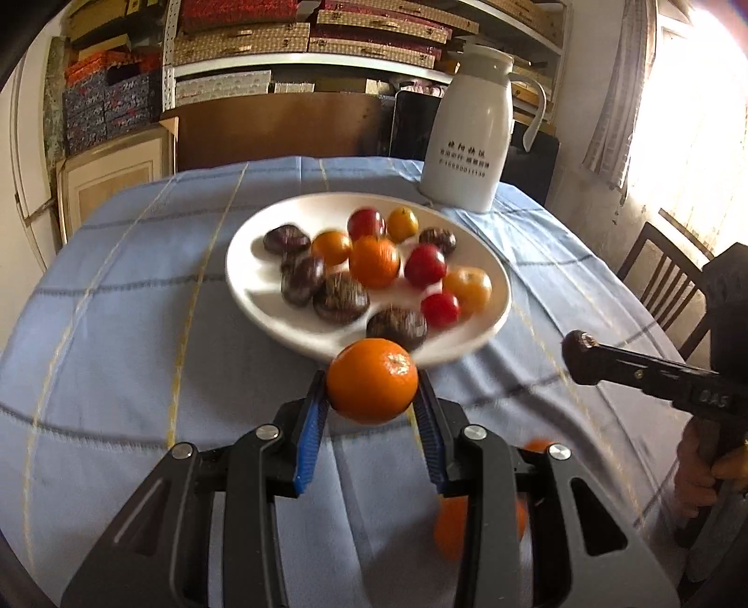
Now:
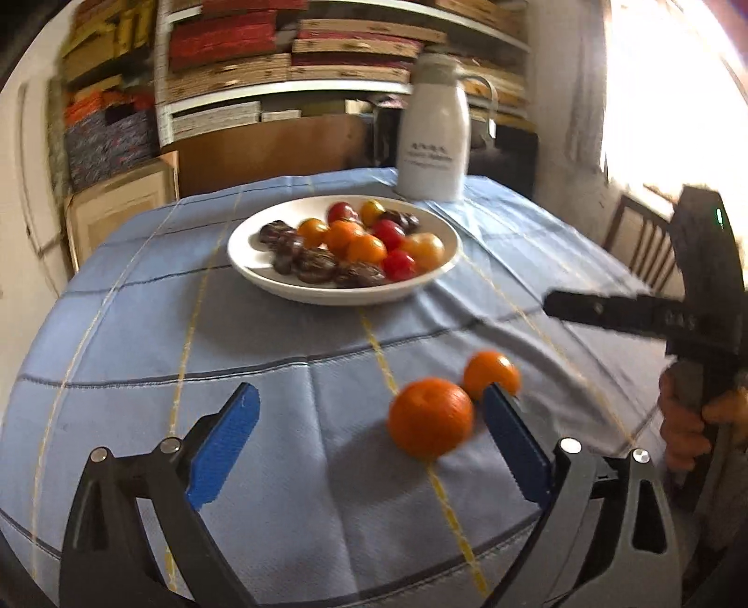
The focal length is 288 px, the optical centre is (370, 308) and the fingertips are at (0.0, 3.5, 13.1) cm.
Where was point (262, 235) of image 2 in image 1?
[268, 241]
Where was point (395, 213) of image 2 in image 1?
[433, 233]
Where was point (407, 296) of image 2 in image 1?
[455, 358]
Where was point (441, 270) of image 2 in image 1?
[495, 328]
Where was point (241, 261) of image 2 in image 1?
[240, 282]
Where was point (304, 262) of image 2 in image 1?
[326, 298]
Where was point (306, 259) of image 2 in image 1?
[329, 294]
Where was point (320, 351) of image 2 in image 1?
[347, 424]
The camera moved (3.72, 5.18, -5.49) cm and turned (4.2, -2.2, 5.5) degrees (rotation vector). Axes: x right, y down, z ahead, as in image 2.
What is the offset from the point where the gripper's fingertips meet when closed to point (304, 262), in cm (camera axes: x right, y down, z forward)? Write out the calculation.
Same point in image 1: (326, 298)
Lens distortion: small
Corrected for the turn = (326, 298) rotated by (-4.2, 2.2, -5.5) degrees = (337, 323)
Parallax in y = 323 − 262 = 61 px
Pixels from centre = 323 − 308 = 15 px
Depth = (focal length × move down − pixels from centre × move ahead) / parallax = (288 × 5.18 − 15 × (-5.49)) / 61 = (1491.84 − (-82.35)) / 61 = 1574.19 / 61 = 25.8 cm
Right of the camera = (x − centre x) × depth / focal length = (304 − 370) × 25.8 / 288 = -5.9 cm
Down from the camera = (y − centre y) × depth / focal length = (262 − 308) × 25.8 / 288 = -4.1 cm
Offset = (right, down, depth) − fingertips = (-5.9, -4.1, 25.8) − (0.0, 3.5, 13.1) = (-5.9, -7.6, 12.7) cm
Would closing now pinch that exact spot? no
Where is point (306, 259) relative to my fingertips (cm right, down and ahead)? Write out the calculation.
Same point in image 1: (329, 294)
Lens distortion: small
Corrected for the turn = (329, 294) rotated by (-4.2, 2.2, -5.5) degrees = (340, 319)
Parallax in y = 319 − 259 = 60 px
Pixels from centre = 319 − 308 = 11 px
Depth = (focal length × move down − pixels from centre × move ahead) / parallax = (288 × 5.18 − 11 × (-5.49)) / 60 = (1491.84 − (-60.39)) / 60 = 1552.23 / 60 = 25.9 cm
Right of the camera = (x − centre x) × depth / focal length = (306 − 370) × 25.9 / 288 = -5.8 cm
Down from the camera = (y − centre y) × depth / focal length = (259 − 308) × 25.9 / 288 = -4.4 cm
Offset = (right, down, depth) − fingertips = (-5.8, -4.4, 25.9) − (0.0, 3.5, 13.1) = (-5.8, -7.9, 12.8) cm
Would closing now pinch that exact spot? no
